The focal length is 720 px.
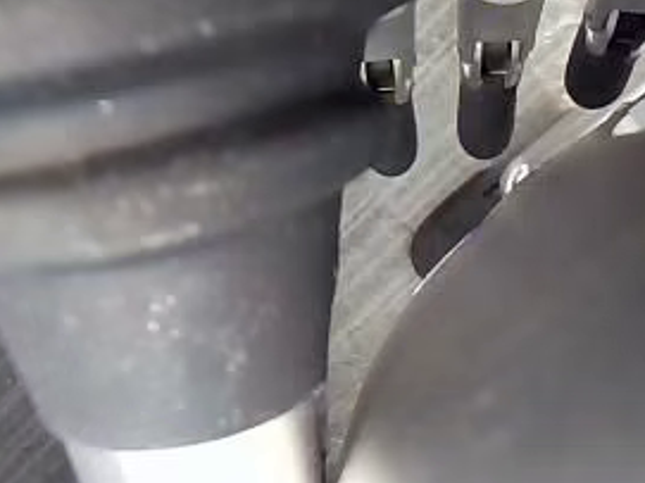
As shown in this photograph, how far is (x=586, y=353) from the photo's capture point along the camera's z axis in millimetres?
50

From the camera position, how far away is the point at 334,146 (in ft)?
0.154

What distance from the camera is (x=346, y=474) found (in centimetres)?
5.8

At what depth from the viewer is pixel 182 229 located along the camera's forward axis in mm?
41

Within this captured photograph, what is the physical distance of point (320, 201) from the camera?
48mm

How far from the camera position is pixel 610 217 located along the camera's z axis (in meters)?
0.058

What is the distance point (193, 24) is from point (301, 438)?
1.11 inches

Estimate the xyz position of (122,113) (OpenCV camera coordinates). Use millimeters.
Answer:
(-11, -7, 41)

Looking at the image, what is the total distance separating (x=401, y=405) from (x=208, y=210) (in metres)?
0.026

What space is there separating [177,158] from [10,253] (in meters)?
0.011

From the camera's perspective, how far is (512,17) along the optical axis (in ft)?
0.549

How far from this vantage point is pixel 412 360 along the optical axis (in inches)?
2.52

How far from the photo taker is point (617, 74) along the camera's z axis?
198mm

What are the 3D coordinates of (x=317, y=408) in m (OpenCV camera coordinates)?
(0.000, 0.013, 0.053)

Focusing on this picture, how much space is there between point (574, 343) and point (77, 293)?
0.111 ft

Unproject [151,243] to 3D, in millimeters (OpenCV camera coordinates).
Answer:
(-10, 0, 41)
